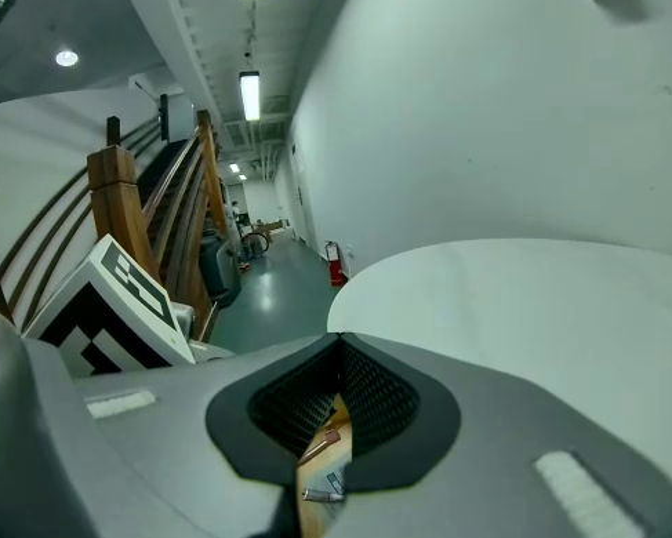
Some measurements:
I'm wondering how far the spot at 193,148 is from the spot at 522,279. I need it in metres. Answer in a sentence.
It comes to 3.04 m.
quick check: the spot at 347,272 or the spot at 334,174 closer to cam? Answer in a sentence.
That's the spot at 334,174.
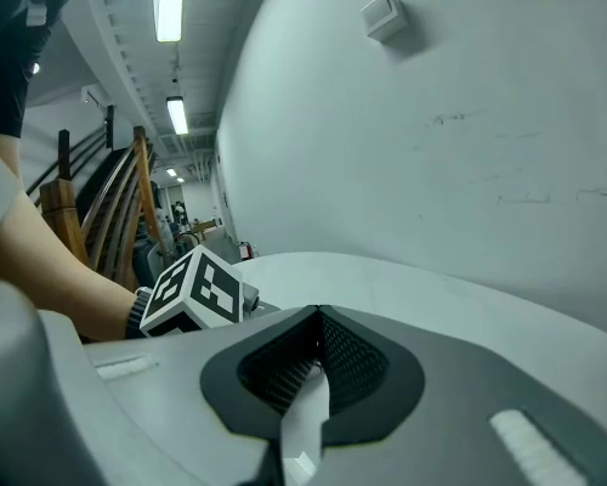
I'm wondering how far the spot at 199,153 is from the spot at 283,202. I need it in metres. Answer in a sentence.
It comes to 3.84 m.
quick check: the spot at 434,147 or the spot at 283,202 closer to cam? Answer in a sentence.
That's the spot at 434,147.
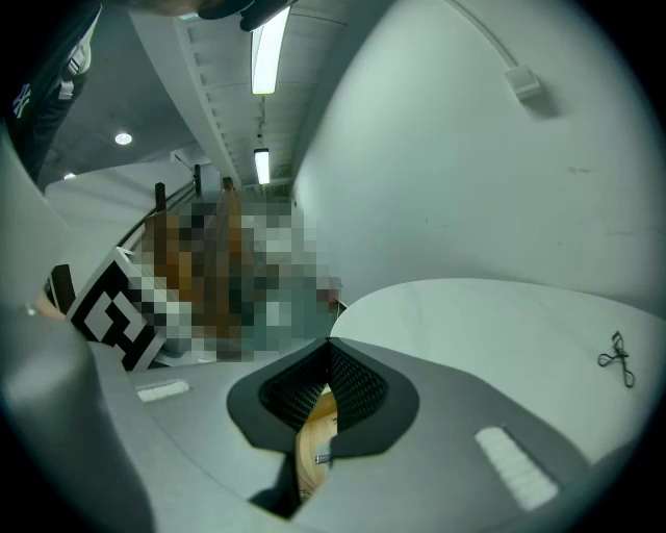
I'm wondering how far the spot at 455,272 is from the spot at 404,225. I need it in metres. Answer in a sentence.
It comes to 0.34 m.
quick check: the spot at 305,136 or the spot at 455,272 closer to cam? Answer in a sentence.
That's the spot at 455,272.
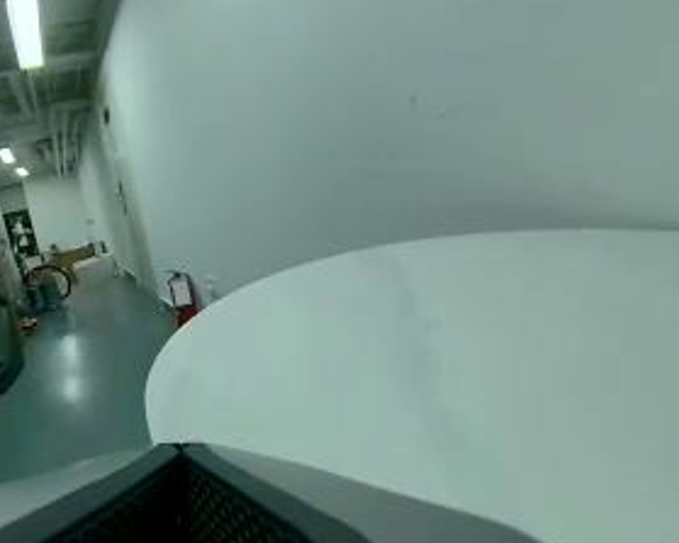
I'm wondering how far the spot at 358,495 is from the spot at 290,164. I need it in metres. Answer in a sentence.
It comes to 0.97 m.
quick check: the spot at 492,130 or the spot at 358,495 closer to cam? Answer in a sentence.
That's the spot at 358,495.
